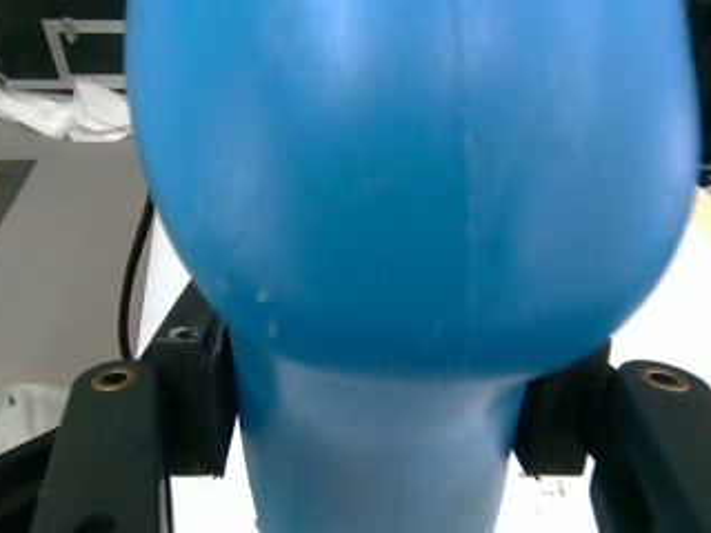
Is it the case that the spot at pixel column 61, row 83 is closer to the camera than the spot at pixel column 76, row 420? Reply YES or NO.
NO.
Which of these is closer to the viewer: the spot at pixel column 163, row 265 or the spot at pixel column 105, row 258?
Going with the spot at pixel column 163, row 265.
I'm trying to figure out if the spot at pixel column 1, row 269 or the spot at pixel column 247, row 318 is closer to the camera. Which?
The spot at pixel column 247, row 318 sits closer.
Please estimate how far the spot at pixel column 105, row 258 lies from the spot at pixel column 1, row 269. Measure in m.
I get 0.271 metres.
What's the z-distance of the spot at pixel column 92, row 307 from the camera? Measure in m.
Around 1.194 metres.
